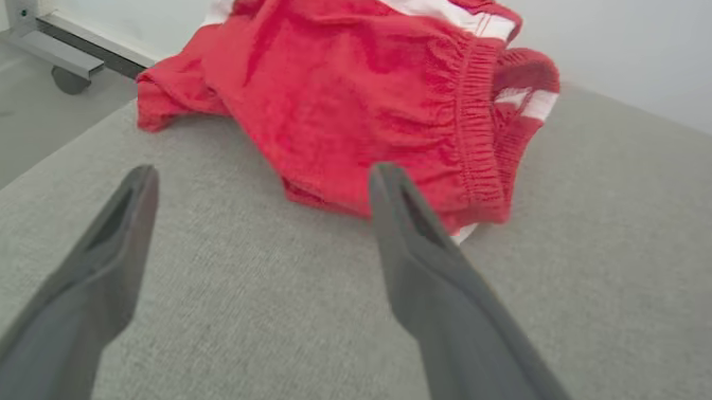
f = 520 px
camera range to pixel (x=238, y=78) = 26.8 cm.
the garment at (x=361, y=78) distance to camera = 26.0 cm.
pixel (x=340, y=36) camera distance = 27.0 cm.
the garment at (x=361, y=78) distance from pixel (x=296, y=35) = 4.9 cm.
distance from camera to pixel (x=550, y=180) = 35.8 cm.
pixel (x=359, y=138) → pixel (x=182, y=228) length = 10.3 cm.
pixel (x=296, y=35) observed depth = 27.7 cm.
